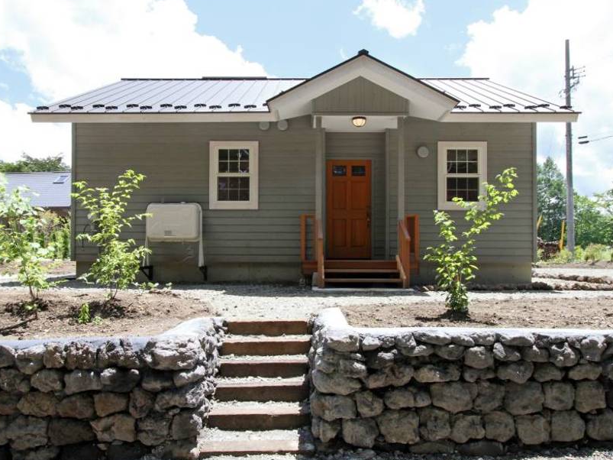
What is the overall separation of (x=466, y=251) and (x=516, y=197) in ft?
15.4

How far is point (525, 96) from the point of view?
926 cm

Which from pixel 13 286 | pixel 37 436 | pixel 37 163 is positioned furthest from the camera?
pixel 37 163

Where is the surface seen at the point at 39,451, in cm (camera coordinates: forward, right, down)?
(315, -169, 140)

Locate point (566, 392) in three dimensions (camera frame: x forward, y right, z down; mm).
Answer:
(3331, 1748, 1089)

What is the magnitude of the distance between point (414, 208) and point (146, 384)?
634 cm

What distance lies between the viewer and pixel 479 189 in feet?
28.2

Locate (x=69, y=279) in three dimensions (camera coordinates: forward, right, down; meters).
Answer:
(8.87, -4.23, 0.88)

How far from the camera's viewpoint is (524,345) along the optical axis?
10.9ft

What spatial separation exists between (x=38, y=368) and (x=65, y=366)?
170mm

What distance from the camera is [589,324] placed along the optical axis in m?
4.01

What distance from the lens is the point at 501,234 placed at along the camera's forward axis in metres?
8.61

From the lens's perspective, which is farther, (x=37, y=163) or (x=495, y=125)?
(x=37, y=163)

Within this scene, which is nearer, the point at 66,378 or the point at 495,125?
the point at 66,378

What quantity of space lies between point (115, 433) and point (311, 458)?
125 centimetres

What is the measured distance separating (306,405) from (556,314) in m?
2.53

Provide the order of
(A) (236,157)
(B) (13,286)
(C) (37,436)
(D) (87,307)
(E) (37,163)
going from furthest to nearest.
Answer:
(E) (37,163) → (A) (236,157) → (B) (13,286) → (D) (87,307) → (C) (37,436)

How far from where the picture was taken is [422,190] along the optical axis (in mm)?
8620

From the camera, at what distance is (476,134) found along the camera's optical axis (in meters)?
8.62

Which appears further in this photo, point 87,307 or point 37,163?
point 37,163

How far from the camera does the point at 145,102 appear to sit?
882 cm

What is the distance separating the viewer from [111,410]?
3.15 m

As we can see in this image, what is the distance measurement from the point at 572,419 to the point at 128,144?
777 cm
